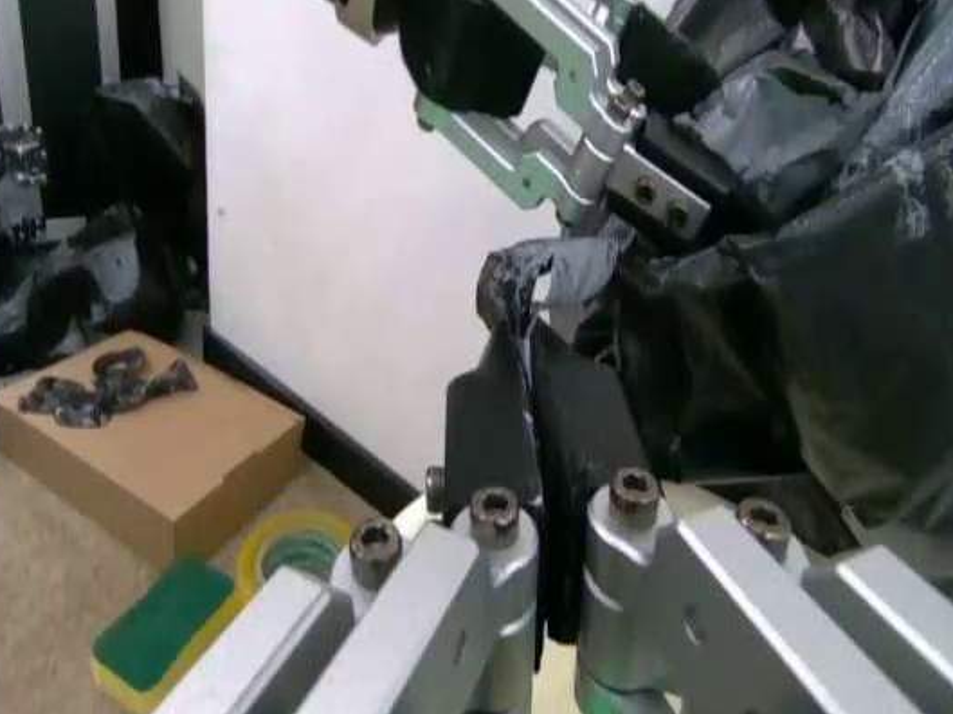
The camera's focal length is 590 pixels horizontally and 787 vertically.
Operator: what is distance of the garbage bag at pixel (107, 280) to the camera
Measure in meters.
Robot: around 0.803 meters
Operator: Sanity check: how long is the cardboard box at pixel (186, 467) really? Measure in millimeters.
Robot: around 295 millimeters
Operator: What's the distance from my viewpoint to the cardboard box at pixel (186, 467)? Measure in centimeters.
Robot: around 61.4 centimeters
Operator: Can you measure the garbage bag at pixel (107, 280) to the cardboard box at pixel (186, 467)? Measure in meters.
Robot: around 0.318 meters
